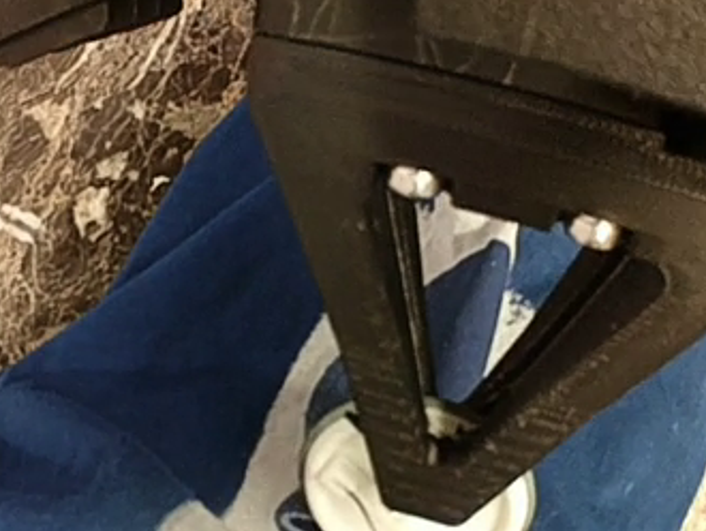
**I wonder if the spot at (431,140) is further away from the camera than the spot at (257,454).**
No.

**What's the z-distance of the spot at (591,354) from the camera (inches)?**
Roughly 3.6 inches.

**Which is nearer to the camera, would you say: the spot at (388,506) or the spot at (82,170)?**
The spot at (388,506).

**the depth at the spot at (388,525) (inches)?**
Roughly 4.9 inches.

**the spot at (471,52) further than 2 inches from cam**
Yes.

